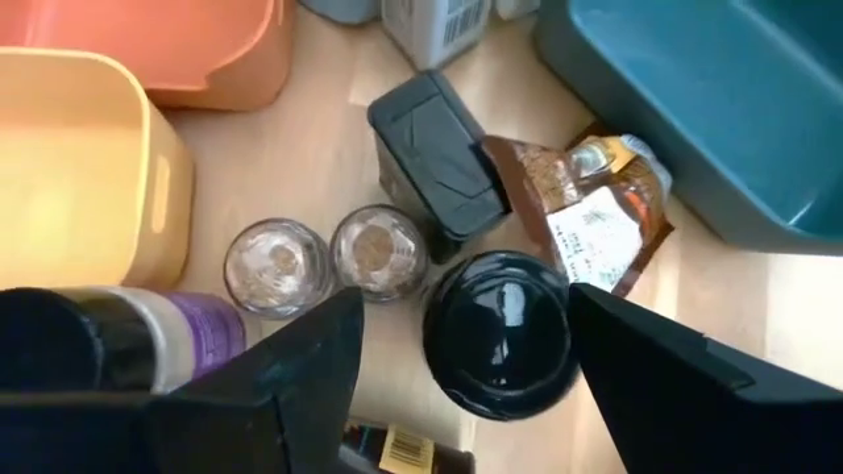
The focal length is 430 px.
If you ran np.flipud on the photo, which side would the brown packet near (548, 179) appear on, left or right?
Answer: right
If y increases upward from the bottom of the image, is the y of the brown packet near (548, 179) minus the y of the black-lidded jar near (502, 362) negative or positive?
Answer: positive
